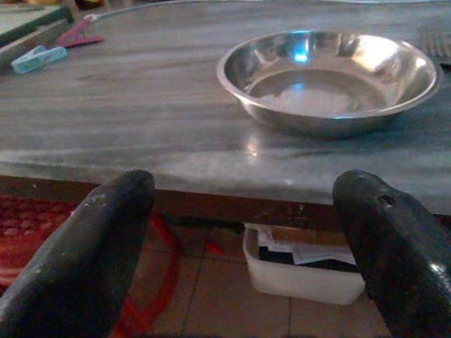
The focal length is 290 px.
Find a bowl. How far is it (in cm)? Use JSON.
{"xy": [329, 84], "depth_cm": 23.0}
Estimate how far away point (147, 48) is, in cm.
33.4
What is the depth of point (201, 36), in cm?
35.2
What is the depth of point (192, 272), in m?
0.889
